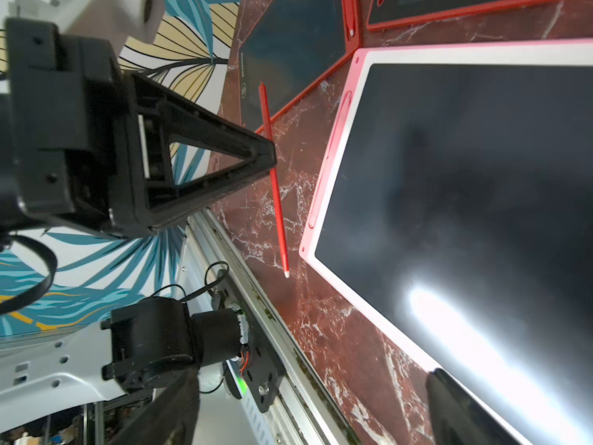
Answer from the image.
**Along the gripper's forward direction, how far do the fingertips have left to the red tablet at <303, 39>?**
284 millimeters

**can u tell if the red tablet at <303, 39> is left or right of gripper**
left

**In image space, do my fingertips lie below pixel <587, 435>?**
no

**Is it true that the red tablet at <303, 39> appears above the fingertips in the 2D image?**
yes

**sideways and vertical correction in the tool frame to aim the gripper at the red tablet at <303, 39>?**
left 12 millimeters, up 129 millimeters

